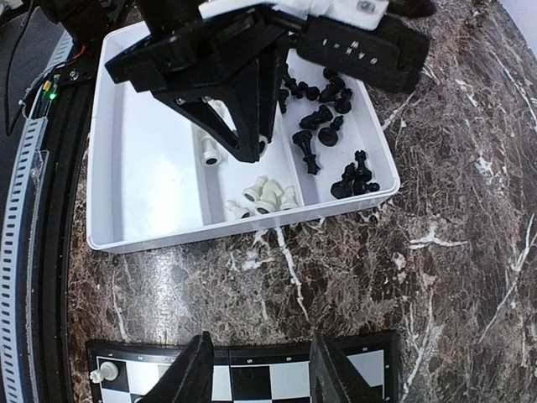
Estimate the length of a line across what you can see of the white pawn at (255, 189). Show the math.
Actual size: about 2.5 cm
Endpoints: (247, 198), (267, 179)
Size in pixels = sqrt((267 - 247)^2 + (198 - 179)^2) = 28 px
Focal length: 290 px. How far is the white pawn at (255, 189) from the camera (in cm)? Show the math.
Distance = focal length * actual size / size in pixels = 290 * 2.5 / 28 = 25.9 cm
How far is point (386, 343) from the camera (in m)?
0.21
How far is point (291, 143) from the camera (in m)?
0.27
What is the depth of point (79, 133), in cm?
29.3
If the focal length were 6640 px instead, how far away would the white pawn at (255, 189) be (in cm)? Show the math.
Distance = focal length * actual size / size in pixels = 6640 * 2.5 / 28 = 592.9 cm
